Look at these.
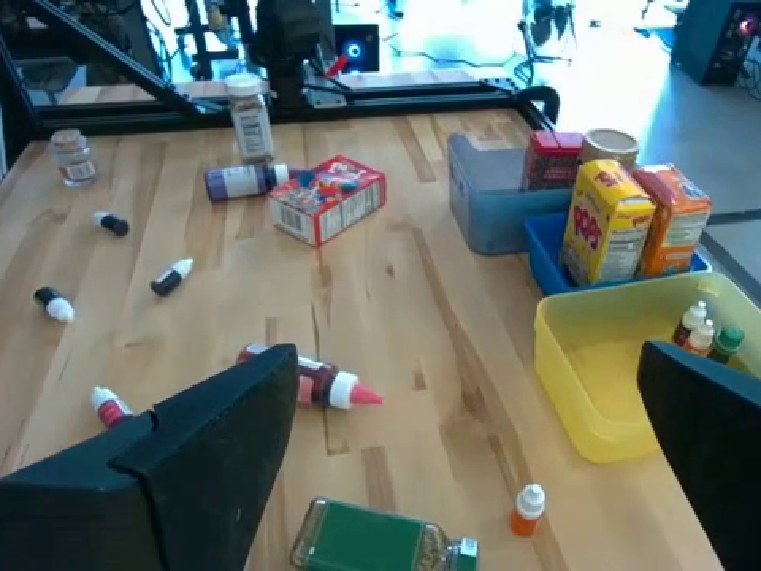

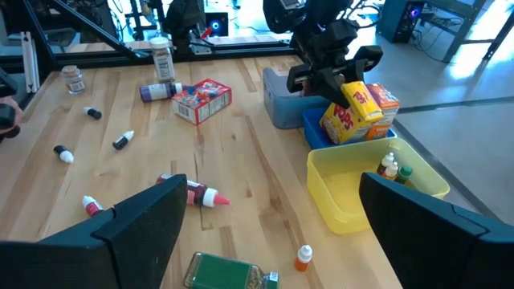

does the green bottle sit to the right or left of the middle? Right
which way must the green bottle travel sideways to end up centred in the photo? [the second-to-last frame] Left
